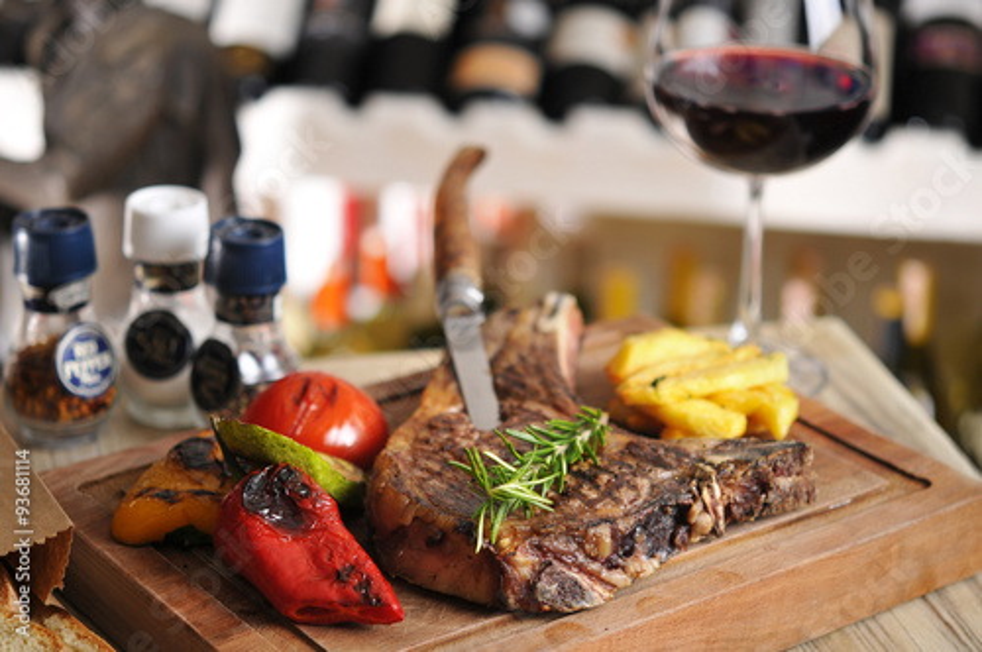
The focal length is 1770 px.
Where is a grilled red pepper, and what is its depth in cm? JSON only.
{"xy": [301, 550], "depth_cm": 77.6}
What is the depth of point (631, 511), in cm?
79.6
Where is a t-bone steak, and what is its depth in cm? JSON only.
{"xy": [592, 499], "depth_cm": 80.3}
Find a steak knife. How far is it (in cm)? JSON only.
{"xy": [462, 289], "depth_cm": 96.9}
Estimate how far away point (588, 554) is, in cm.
78.1
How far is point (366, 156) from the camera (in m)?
1.387
